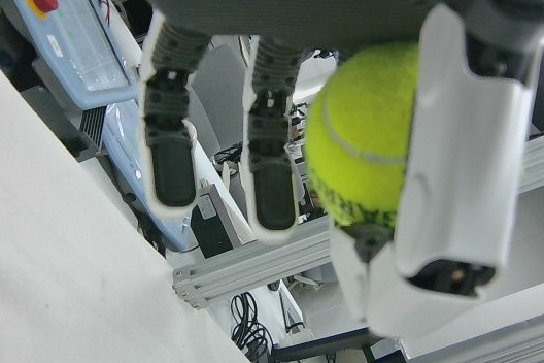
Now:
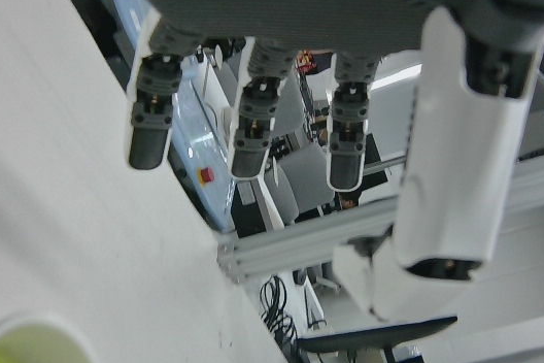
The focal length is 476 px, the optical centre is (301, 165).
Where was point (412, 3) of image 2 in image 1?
on the gripper
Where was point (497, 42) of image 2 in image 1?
on the gripper
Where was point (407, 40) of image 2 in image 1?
on the gripper
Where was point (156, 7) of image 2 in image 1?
on the gripper
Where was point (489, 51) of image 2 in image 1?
on the gripper
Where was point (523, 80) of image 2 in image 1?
on the gripper
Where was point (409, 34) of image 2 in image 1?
on the gripper
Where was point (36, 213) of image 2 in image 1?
out of view
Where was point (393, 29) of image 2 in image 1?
on the gripper
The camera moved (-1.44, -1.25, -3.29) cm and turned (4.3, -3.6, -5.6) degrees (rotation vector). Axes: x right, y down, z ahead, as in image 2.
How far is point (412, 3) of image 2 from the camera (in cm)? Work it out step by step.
Match in image 1: it moves with the camera, so can't triangulate
Depth ≈ 9.0 cm
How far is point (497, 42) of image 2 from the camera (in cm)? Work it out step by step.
Match in image 1: it moves with the camera, so can't triangulate
Depth ≈ 7.3 cm
